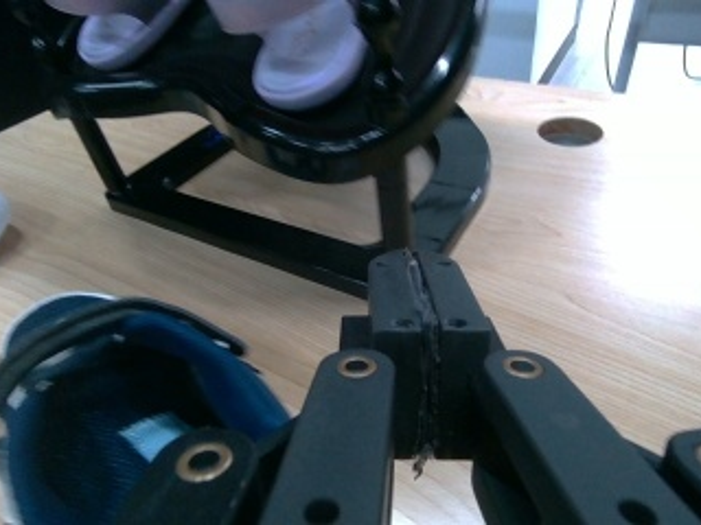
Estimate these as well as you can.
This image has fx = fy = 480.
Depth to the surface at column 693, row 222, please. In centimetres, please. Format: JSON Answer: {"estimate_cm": 28.1}
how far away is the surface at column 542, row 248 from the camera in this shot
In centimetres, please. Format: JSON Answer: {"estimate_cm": 28.2}
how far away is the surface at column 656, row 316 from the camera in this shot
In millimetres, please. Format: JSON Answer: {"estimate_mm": 235}
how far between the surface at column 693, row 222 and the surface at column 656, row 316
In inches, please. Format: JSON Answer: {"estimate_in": 3.5}
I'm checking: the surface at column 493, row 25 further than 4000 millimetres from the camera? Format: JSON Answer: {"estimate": false}
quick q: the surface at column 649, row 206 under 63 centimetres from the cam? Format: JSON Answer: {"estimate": true}
